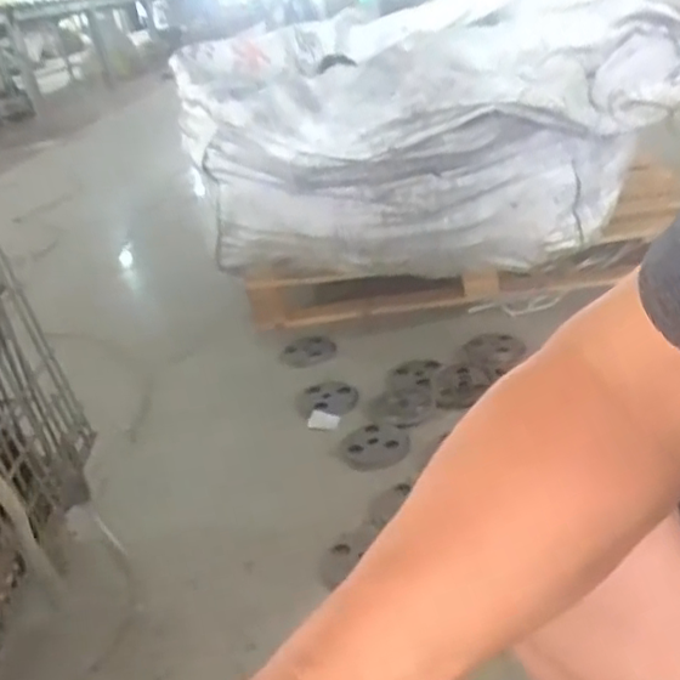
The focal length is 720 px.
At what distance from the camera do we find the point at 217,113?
1.49m

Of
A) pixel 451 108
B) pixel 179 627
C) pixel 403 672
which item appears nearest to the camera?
pixel 403 672

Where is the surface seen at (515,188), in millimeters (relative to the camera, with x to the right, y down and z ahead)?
(332, -286, 1363)

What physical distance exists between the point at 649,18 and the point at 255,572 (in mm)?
1121

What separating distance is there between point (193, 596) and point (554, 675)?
692 mm

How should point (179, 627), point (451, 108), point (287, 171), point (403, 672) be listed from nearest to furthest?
point (403, 672), point (179, 627), point (451, 108), point (287, 171)

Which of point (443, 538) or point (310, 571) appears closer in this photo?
point (443, 538)

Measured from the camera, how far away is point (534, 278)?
164.1 cm

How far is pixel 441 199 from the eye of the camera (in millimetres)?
1331

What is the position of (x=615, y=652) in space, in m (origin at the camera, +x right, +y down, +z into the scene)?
(0.150, 0.171, 0.393)

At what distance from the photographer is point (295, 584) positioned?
102.1 cm

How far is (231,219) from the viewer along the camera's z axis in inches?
61.27

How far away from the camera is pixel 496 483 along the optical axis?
322mm

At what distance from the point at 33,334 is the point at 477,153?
0.80 meters

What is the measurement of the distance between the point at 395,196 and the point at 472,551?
1.08m

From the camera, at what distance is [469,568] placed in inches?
12.01

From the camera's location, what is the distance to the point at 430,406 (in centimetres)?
130.8

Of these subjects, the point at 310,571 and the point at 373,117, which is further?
the point at 373,117

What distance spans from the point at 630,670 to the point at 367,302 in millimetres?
1315

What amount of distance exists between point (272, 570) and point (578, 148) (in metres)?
0.94

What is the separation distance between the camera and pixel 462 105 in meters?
1.20

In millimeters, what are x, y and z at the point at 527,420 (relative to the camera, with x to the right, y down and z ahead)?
(89, 38, 340)

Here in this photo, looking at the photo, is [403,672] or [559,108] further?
[559,108]
